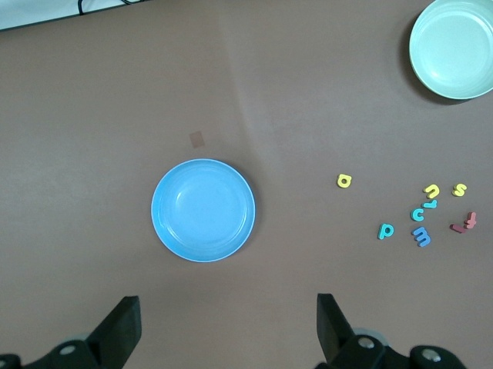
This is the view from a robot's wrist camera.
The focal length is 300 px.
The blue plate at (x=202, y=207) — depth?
Approx. 58.5cm
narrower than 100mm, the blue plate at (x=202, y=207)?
Nope
